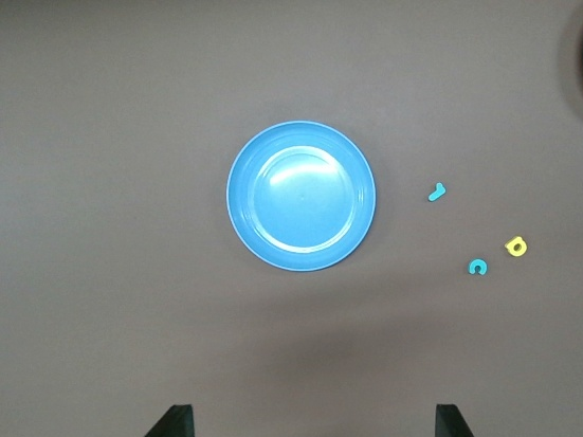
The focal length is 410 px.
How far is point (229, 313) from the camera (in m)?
0.591
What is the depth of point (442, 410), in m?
0.140
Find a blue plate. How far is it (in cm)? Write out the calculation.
Position in the image: (299, 189)
Opposite edges: (248, 143), (353, 248)
Size in pixels = √((353 − 248)² + (248 − 143)²) = 148 px
Physical size ≈ 19.8 cm
Distance = focal length × physical size / size in pixels = 410 × 19.8 / 148 = 54.9 cm
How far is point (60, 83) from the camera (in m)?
0.541
